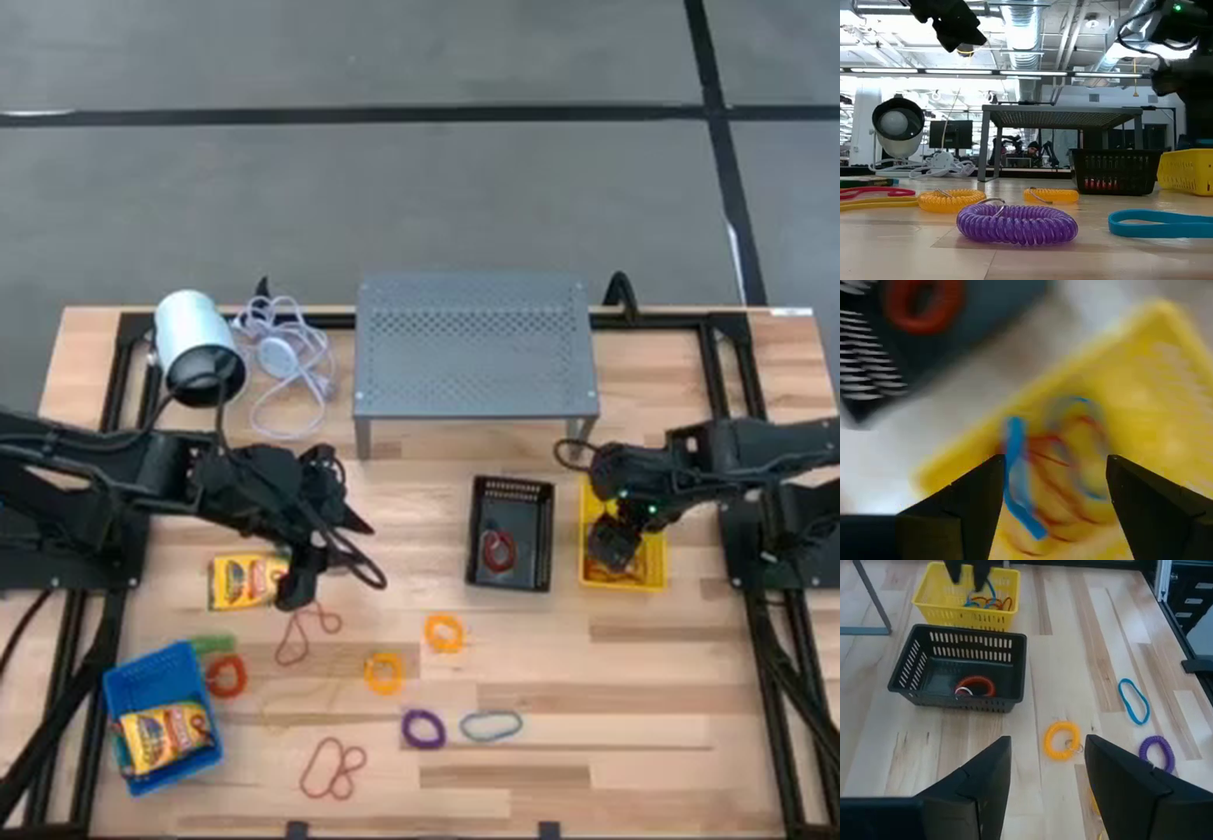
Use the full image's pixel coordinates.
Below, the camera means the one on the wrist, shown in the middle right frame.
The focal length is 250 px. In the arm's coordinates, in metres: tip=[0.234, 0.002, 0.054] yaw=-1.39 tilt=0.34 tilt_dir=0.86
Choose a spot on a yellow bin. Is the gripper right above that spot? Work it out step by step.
Yellow bin: at (1187, 381)
Spot straight below the gripper: (1068, 440)
Gap right in the picture ≈ 0.072 m
Gap up in the picture ≈ 0.040 m
Picture right, in the arm's axes = (cos(yaw), sin(yaw)) = (cos(-1.39), sin(-1.39)) = (0.180, -0.984)
Picture up, in the arm's axes = (-sin(yaw), cos(yaw)) = (0.984, 0.180)
Move = gap right · picture right + gap up · picture up = 0.072 · (0.180, -0.984) + 0.040 · (0.984, 0.180) = (0.052, -0.064) m
Goal = tip + move = (0.234, 0.002) + (0.052, -0.064) = (0.286, -0.062) m
Length of the move = √(0.052² + (-0.064)²) = 0.082 m
Lined up (within 0.02 m)? 0.082 ≥ 0.02, so no
